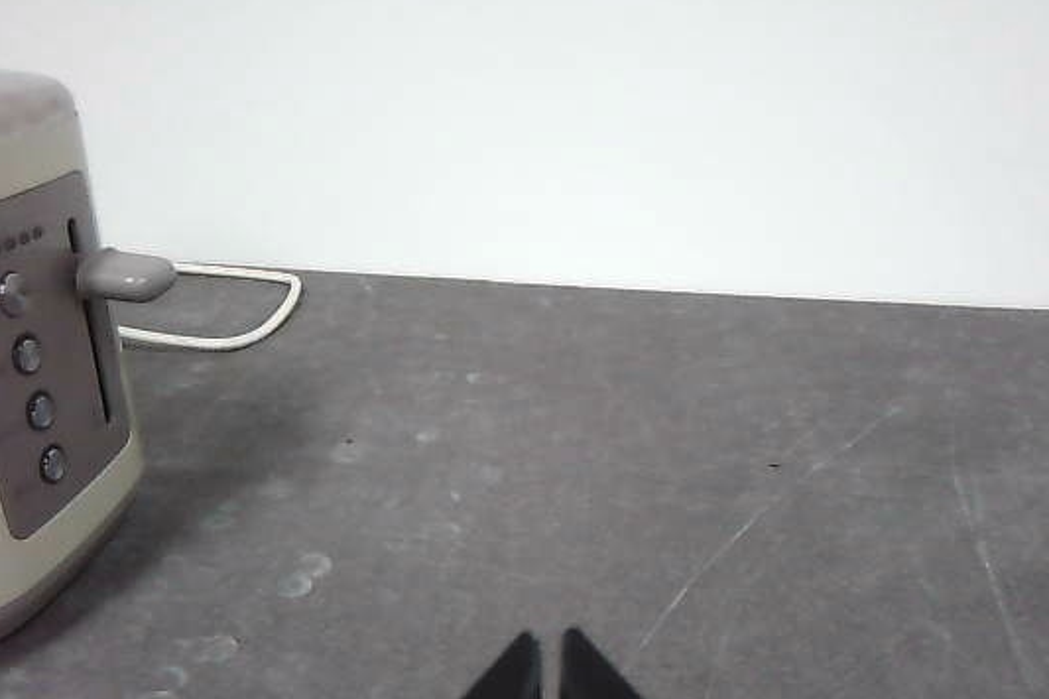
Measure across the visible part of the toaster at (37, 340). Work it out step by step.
Real size ≈ 18.1 cm
Opposite edges: (37, 77), (37, 609)
Apparent size = 609 - 77 = 532 px
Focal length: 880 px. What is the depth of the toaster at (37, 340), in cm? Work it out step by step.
Distance = focal length · real size / apparent size = 880 · 18.1 / 532 = 29.9 cm
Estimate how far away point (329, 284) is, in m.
0.69
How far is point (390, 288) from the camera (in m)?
0.69
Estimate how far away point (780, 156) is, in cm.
64.8
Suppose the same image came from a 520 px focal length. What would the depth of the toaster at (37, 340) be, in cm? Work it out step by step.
Distance = focal length · real size / apparent size = 520 · 18.1 / 532 = 17.7 cm
